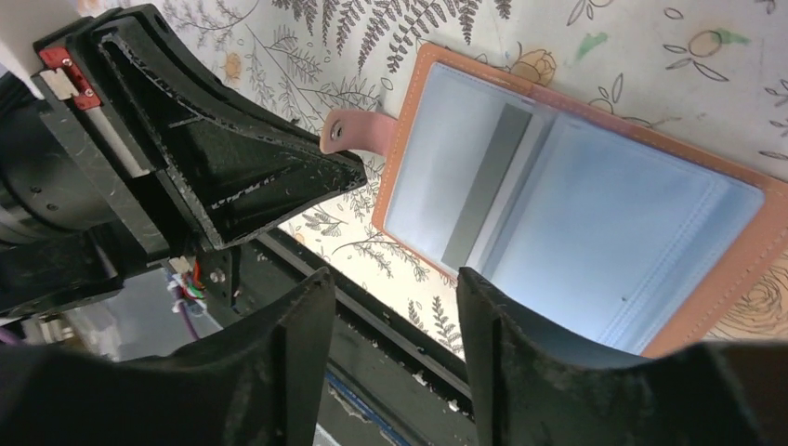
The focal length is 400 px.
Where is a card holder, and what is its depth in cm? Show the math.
Location: (619, 227)
Opposite edges: (392, 144), (751, 285)
Span in pixels = √((751 - 392)² + (285 - 144)²) = 386 px
Real span ≈ 16.0 cm
Distance = focal length · real span / span in pixels = 400 · 16.0 / 386 = 16.6 cm
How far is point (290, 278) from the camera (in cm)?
31.3
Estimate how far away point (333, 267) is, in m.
0.28
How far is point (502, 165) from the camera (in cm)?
17.8
